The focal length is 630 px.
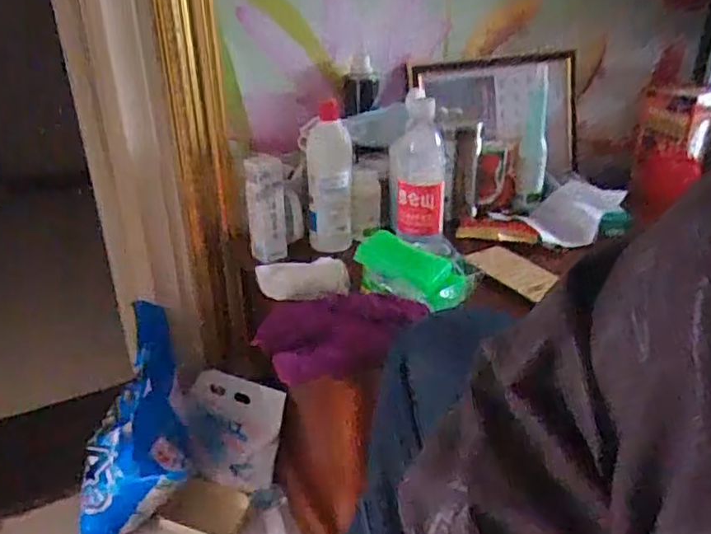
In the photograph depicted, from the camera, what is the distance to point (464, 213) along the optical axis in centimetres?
94.1

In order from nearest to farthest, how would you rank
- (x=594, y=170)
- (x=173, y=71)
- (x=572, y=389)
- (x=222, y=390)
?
(x=572, y=389) < (x=173, y=71) < (x=222, y=390) < (x=594, y=170)

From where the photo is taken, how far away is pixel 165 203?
36.85 inches

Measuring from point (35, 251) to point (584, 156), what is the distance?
1039mm

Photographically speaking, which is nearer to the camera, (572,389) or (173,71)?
(572,389)

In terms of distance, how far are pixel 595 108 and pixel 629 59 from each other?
11.4cm

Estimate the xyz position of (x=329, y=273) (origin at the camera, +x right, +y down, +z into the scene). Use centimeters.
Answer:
(-3.2, 0.7, 75.8)

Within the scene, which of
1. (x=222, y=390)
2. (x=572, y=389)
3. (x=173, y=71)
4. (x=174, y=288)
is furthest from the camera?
(x=174, y=288)

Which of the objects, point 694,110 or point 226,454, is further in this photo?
point 694,110

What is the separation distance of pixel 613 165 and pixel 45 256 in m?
1.10

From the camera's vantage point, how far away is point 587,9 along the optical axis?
110.1cm

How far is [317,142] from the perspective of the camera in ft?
2.74

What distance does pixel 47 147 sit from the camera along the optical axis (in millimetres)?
994

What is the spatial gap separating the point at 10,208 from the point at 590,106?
3.455 feet

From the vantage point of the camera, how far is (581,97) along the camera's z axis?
1.16 metres

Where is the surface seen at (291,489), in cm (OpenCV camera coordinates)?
(-9.2, 31.9, 90.5)

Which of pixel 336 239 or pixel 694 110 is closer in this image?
pixel 336 239

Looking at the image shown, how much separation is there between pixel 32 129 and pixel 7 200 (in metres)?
0.14

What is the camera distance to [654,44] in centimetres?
124.3

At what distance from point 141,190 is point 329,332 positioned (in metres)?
0.44

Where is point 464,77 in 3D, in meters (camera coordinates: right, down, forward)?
(0.169, -0.295, 0.988)

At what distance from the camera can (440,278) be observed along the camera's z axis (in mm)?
747

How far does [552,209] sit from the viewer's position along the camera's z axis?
945 mm
